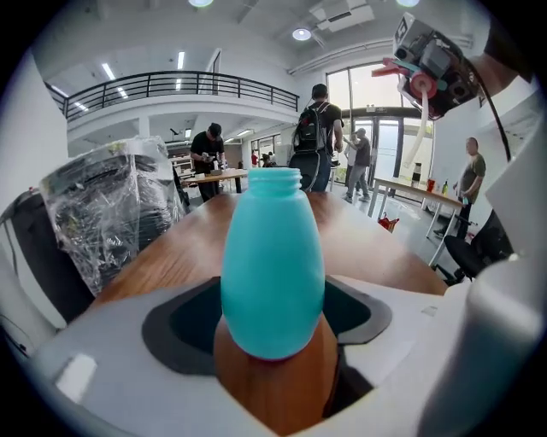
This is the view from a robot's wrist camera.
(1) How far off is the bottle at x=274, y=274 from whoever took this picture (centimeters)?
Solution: The camera is 5.7 centimeters from the bottle at x=274, y=274.
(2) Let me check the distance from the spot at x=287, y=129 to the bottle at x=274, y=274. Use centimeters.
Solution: About 569.8 centimeters.
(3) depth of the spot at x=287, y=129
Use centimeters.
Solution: Depth: 456.3 centimeters.
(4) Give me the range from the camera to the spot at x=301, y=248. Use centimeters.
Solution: Roughly 6.0 centimeters.
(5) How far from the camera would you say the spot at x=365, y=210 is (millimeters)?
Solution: Roughly 2176 millimeters from the viewpoint.
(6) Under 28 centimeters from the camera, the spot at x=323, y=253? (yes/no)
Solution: yes
